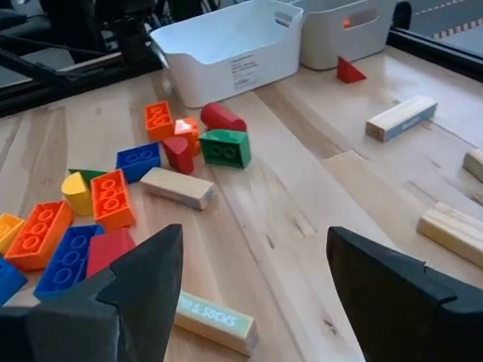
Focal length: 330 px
Prompt: Measure longest side of the orange brick seen at (28, 254). [millimeters] Leave out the unit.
Response: 69

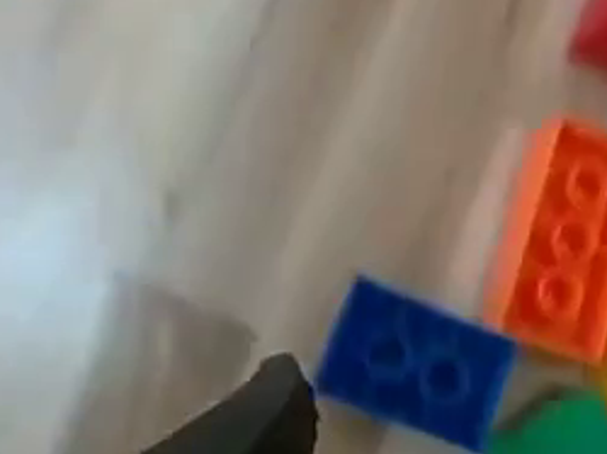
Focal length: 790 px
Prompt: Measure longest side of the blue block seen at (418, 365). [millimeters] Leave out the unit.
Response: 47

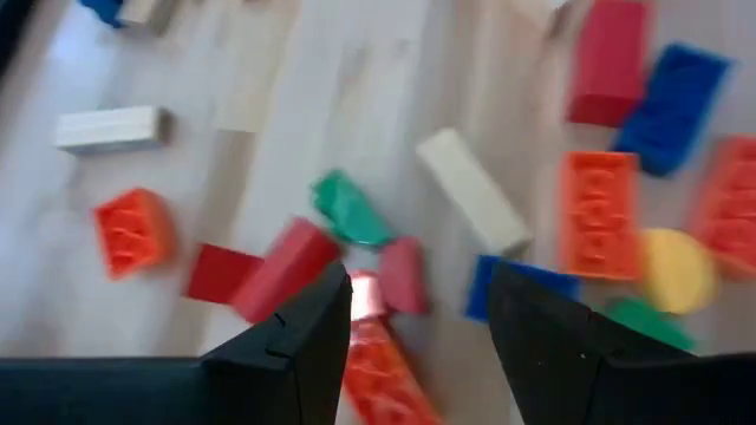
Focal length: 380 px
Prompt: Measure longest side of the orange block seen at (599, 247). [millimeters] Leave out the unit.
Response: 63

